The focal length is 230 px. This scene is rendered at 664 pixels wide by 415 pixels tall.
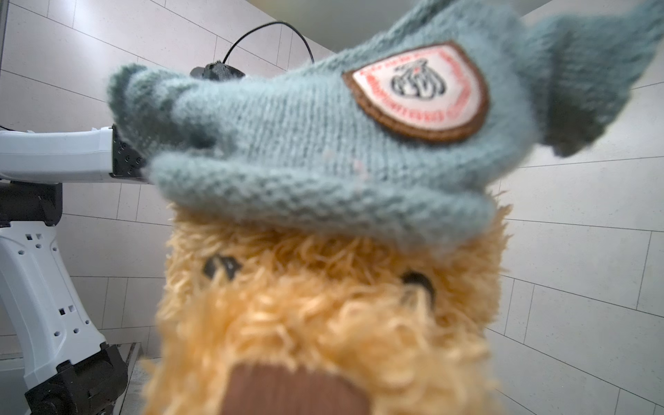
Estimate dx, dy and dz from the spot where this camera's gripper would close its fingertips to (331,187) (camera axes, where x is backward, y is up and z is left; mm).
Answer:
(42, 58, -4)

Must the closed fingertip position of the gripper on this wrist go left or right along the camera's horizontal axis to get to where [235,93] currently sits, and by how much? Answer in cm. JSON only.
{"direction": "left", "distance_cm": 2.2}

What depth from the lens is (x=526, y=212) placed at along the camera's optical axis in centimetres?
55.6

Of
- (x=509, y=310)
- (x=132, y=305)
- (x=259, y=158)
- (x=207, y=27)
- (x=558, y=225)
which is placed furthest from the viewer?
(x=207, y=27)

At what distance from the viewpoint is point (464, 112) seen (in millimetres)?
61

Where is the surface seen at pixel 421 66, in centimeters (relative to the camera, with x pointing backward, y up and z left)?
(-6.5, 4.1, -2.9)

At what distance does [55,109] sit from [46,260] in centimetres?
41.6

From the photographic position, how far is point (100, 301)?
570mm

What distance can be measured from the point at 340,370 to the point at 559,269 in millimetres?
679

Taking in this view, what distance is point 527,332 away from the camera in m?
0.53

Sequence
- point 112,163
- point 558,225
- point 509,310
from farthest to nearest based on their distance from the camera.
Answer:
point 509,310 > point 558,225 > point 112,163

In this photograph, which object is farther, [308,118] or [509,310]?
[509,310]

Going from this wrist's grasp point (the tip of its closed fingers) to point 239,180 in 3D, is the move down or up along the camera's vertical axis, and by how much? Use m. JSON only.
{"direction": "up", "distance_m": 0.060}

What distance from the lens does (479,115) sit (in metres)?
0.06

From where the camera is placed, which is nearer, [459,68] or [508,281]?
[459,68]

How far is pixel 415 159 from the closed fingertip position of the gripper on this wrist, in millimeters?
79

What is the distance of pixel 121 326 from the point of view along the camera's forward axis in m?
0.59

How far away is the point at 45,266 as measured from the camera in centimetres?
30.3

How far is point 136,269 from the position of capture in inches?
23.63

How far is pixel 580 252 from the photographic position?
0.47 metres

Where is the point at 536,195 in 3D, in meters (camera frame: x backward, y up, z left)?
(-0.543, 0.060, -0.506)

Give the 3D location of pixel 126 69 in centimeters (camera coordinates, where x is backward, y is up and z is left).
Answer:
(-7.0, 4.3, 5.8)

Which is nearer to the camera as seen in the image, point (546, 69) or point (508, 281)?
point (546, 69)

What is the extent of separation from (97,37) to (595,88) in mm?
842

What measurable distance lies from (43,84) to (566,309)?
1.19m

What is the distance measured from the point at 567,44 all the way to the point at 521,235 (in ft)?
2.12

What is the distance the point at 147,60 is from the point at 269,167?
77.3 centimetres
